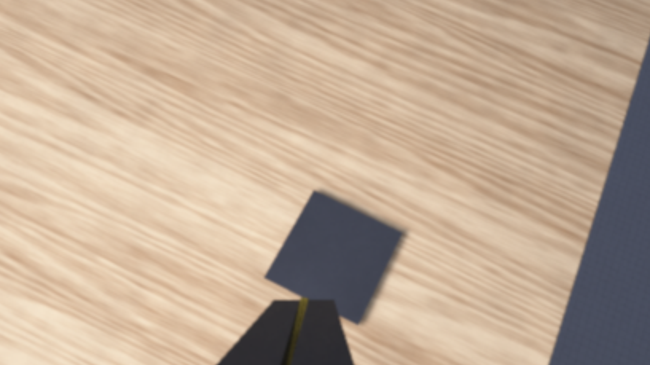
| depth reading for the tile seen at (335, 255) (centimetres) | 40.6 |
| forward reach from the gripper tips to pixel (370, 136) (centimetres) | 35.7 |
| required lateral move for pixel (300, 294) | left |
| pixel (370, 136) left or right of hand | right |
